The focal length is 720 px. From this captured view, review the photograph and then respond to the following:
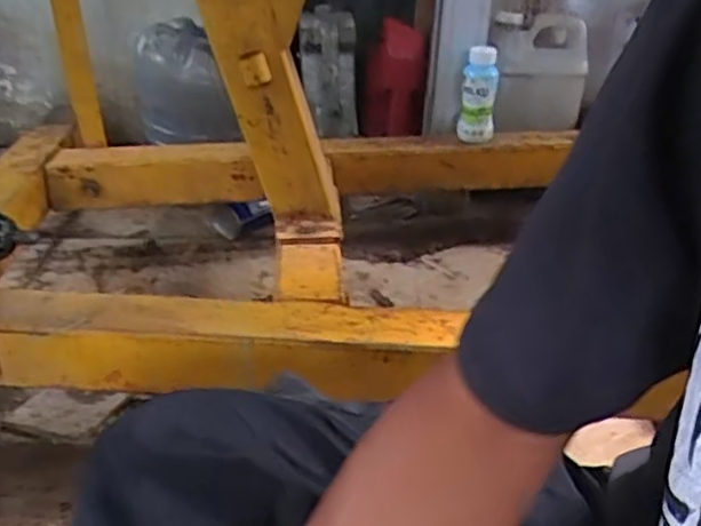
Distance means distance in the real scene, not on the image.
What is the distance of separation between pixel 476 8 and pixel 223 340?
2.288ft

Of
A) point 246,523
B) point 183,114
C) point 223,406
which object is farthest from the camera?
point 183,114

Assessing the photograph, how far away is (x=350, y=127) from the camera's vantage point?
1290 mm

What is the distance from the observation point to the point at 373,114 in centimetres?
128.0

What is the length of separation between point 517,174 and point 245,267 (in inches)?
18.13

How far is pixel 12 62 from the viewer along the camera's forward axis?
1330mm

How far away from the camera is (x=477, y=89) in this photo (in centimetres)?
107.3

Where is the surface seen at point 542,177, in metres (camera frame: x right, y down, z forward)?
(0.318, -0.141, 1.200)

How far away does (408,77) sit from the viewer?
4.192 ft

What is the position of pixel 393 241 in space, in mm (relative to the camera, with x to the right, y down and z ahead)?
(72, -35, 1198)

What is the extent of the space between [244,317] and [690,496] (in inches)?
18.85

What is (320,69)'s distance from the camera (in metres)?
1.218

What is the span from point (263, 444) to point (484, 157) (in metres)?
0.768

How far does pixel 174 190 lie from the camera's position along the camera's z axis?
1.052 metres

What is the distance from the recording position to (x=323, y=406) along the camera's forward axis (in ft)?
1.687

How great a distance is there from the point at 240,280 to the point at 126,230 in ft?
0.826

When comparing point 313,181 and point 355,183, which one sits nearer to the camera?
point 313,181

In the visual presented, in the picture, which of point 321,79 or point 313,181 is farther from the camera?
point 321,79

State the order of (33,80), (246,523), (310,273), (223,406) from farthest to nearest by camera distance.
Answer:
(33,80) → (310,273) → (223,406) → (246,523)

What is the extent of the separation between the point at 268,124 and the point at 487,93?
1.386ft

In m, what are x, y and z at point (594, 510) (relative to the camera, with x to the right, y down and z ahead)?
(0.159, 0.162, 0.474)

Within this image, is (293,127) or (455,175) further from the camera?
(455,175)

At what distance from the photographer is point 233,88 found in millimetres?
745
